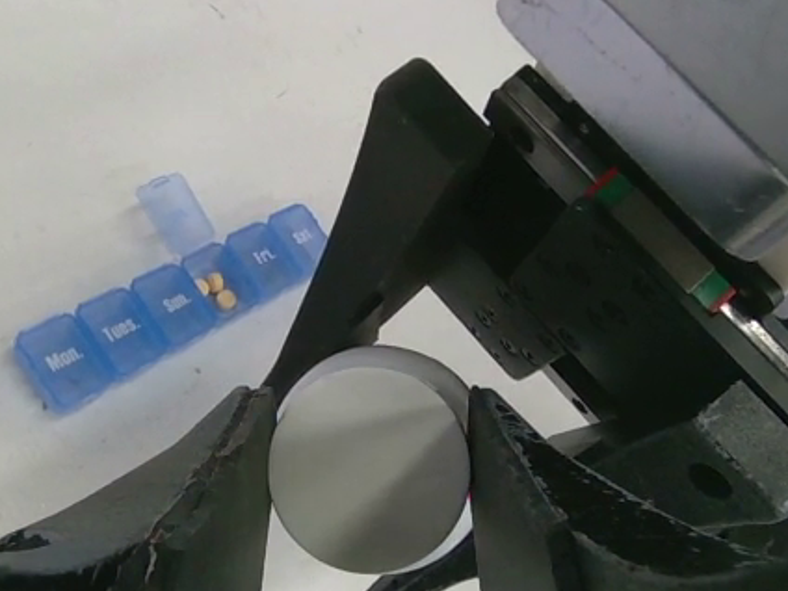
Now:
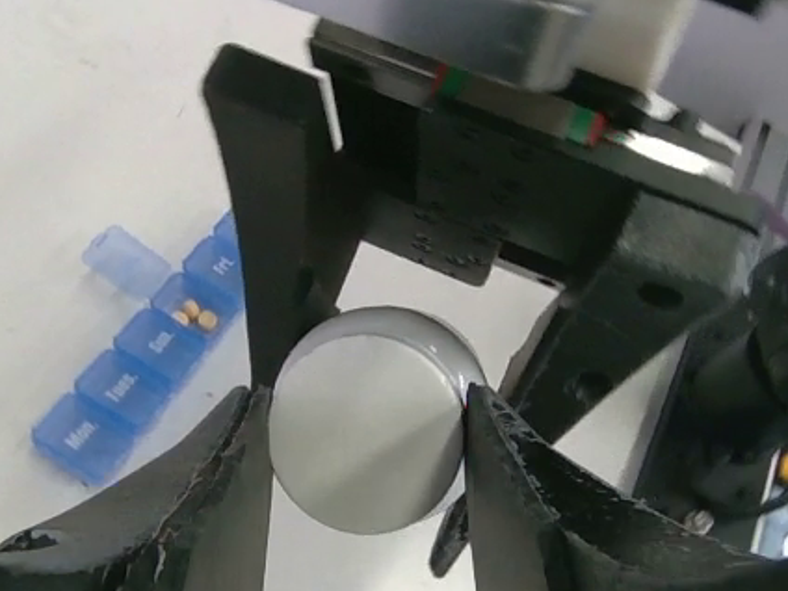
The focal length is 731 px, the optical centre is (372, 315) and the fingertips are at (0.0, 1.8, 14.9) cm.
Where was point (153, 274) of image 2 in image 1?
[195, 234]
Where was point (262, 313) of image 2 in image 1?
[315, 319]
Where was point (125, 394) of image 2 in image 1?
[121, 338]
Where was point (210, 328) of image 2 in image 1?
[226, 308]
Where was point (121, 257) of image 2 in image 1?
[172, 205]
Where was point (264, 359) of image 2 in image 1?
[291, 364]
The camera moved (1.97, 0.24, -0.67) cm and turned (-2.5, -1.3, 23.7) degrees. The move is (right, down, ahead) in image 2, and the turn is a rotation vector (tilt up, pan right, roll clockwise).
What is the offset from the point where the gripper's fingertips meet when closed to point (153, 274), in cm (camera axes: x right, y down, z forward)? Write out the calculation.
In image 1: (195, 234)
Lens distortion: small
Corrected for the turn = (195, 234) rotated by (2.5, 1.3, -23.7) degrees = (187, 278)
Shift in x = 187 - 153 = 34 px
Pixels from centre = 187 - 372 = -185 px
Depth = (focal length * move right - pixels from centre * move ahead) / shift = (731 * 1.97 - (-185) * (-0.67)) / 34 = (1440.07 - 123.95) / 34 = 1316.12 / 34 = 38.7 cm
Right of the camera = (x - centre x) * depth / focal length = (153 - 372) * 38.7 / 731 = -11.6 cm
Down from the camera = (y - centre y) * depth / focal length = (274 - 315) * 38.7 / 731 = -2.2 cm
Offset = (right, down, depth) - fingertips = (-11.6, -2.2, 38.7) - (0.0, 1.8, 14.9) = (-11.6, -4.0, 23.8) cm
Would closing now pinch that exact spot? no
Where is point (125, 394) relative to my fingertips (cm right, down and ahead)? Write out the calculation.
In image 1: (121, 338)
Lens distortion: small
Corrected for the turn = (121, 338) rotated by (2.5, 1.3, -23.7) degrees = (163, 401)
Shift in x = 163 - 125 = 38 px
Pixels from centre = 163 - 372 = -209 px
Depth = (focal length * move right - pixels from centre * move ahead) / shift = (731 * 1.97 - (-209) * (-0.67)) / 38 = (1440.07 - 140.03) / 38 = 1300.04 / 38 = 34.2 cm
Right of the camera = (x - centre x) * depth / focal length = (125 - 372) * 34.2 / 731 = -11.6 cm
Down from the camera = (y - centre y) * depth / focal length = (394 - 315) * 34.2 / 731 = 3.7 cm
Offset = (right, down, depth) - fingertips = (-11.6, 3.7, 34.2) - (0.0, 1.8, 14.9) = (-11.6, 1.9, 19.3) cm
Would closing now pinch that exact spot? no
